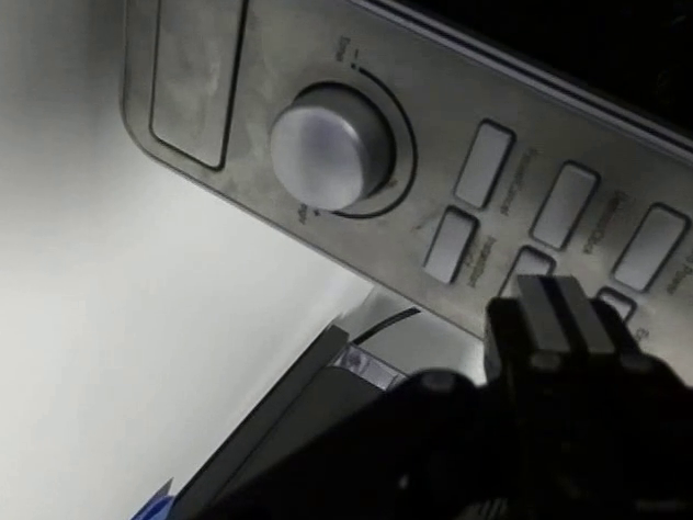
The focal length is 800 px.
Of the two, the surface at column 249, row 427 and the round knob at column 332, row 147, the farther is the surface at column 249, row 427.
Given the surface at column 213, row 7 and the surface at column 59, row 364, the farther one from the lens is the surface at column 59, row 364.
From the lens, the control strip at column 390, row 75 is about nineteen centimetres away.
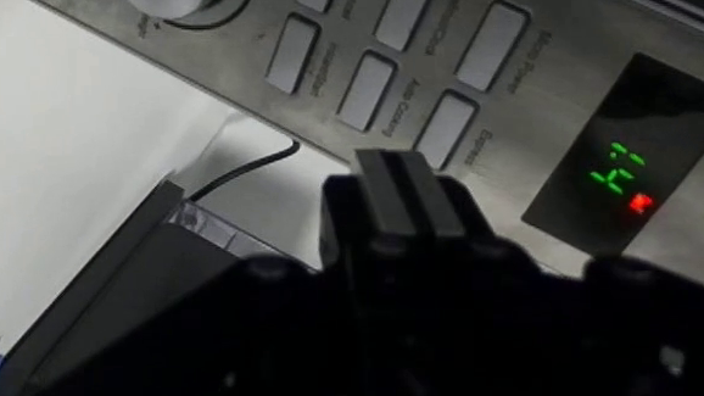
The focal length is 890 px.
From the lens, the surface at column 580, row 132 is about twenty-one centimetres away.
